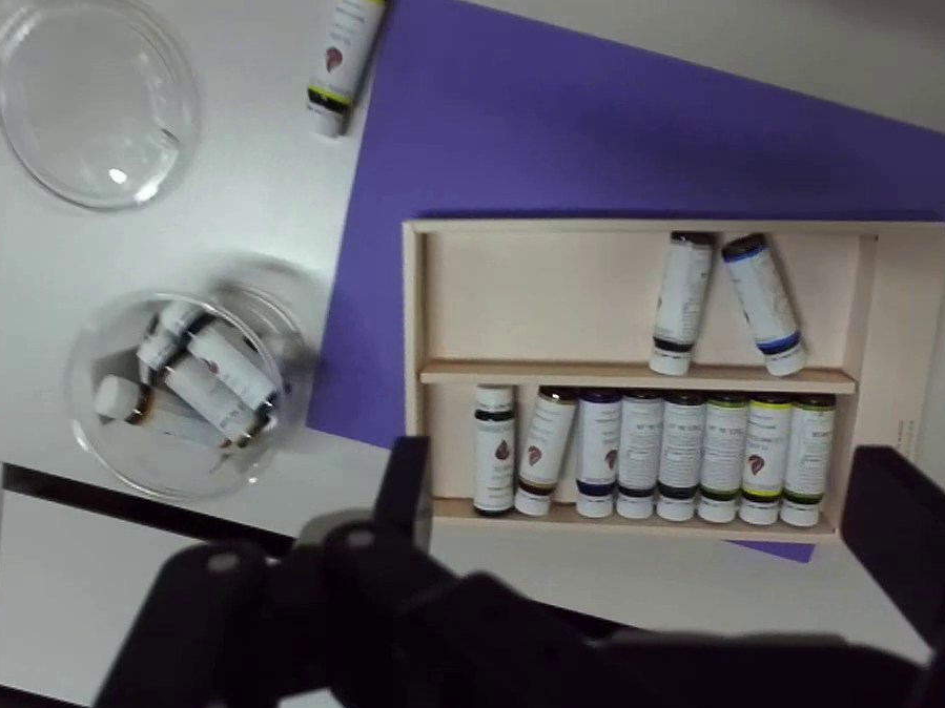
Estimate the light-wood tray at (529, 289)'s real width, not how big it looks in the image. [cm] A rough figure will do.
18 cm
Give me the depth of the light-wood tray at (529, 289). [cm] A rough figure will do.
45 cm
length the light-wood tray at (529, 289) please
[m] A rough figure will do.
0.29 m
